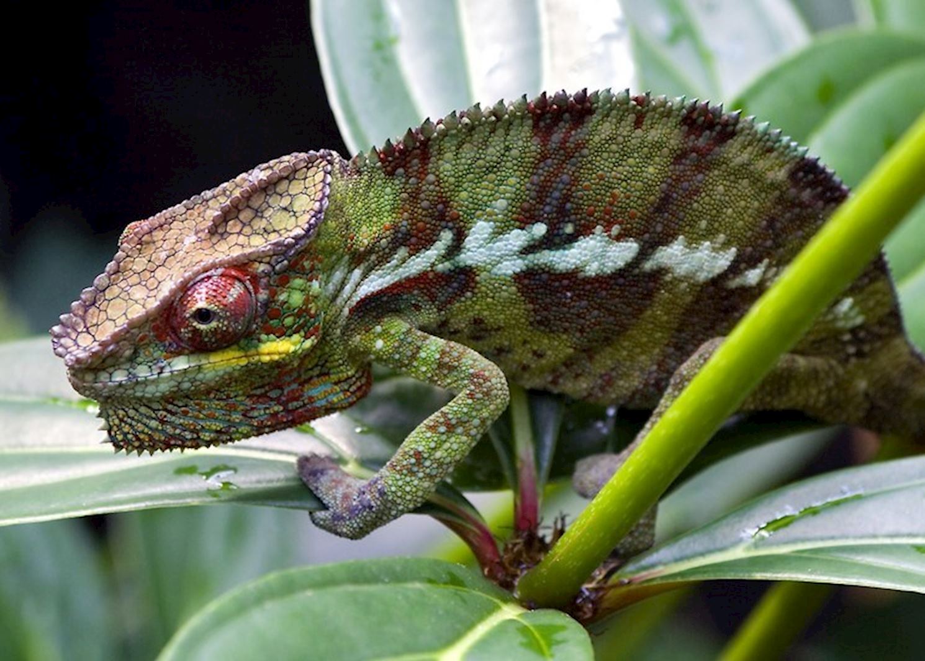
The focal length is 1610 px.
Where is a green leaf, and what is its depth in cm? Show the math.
Location: (377, 617)
Edge pixels: (177, 632), (585, 632)
Size in the image = 585 - 177 = 408 px
Actual size ≈ 7.0 cm
Depth = focal length * actual size / size in the image = 1610 * 7.0 / 408 = 27.6 cm
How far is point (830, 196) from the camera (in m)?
0.38
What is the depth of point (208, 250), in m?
0.34
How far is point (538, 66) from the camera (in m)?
0.40
